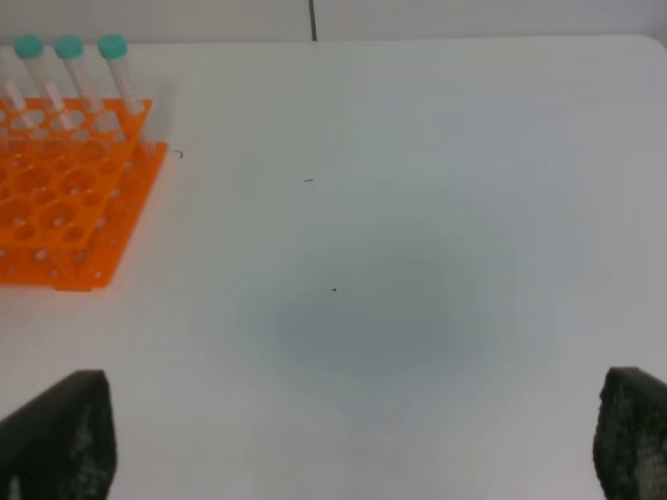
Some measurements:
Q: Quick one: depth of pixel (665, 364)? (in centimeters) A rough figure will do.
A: 42 cm
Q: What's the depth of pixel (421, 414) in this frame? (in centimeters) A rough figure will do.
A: 41 cm
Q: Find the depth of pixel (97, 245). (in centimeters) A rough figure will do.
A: 49 cm
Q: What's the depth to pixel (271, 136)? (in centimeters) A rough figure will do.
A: 61 cm
